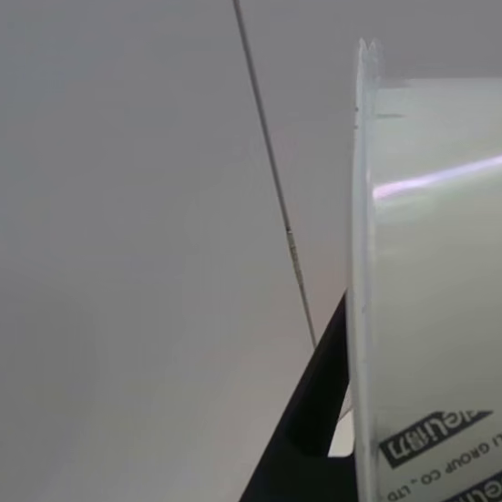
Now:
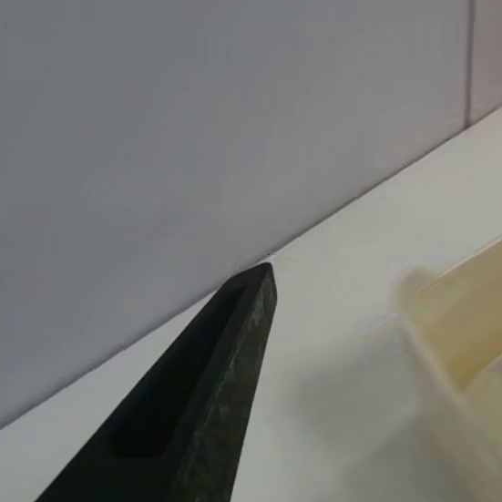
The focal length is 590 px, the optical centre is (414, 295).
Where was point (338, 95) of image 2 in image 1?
[238, 435]
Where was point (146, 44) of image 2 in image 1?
[100, 452]
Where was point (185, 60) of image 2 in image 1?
[127, 452]
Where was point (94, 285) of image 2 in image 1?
out of view
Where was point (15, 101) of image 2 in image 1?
out of view
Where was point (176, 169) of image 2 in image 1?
out of view
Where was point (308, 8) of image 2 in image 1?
[209, 392]
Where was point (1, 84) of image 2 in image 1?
out of view
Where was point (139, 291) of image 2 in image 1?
out of view
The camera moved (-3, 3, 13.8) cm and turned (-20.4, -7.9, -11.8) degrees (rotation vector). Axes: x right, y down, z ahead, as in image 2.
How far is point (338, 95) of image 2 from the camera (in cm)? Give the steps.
Match in image 1: (238, 435)
Lens distortion: small
Without the rotation = (238, 435) rotated by (20.4, 7.9, 11.8) degrees = (323, 193)
Disparity in y = 193 − 95 = 98 px
Pixels from centre = 193 − 295 = -102 px
Depth = (focal length × move down − pixels from centre × move ahead) / disparity = (590 × 3 − (-102) × 13.8) / 98 = (1770 − (-1407.6)) / 98 = 3177.6 / 98 = 32.4 cm
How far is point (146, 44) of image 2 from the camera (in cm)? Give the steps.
Match in image 1: (100, 452)
Lens distortion: small
Without the rotation = (100, 452) rotated by (20.4, 7.9, 11.8) degrees = (198, 182)
Disparity in y = 182 − 44 = 138 px
Pixels from centre = 182 − 295 = -113 px
Depth = (focal length × move down − pixels from centre × move ahead) / disparity = (590 × 3 − (-113) × 13.8) / 138 = (1770 − (-1559.4)) / 138 = 3329.4 / 138 = 24.1 cm
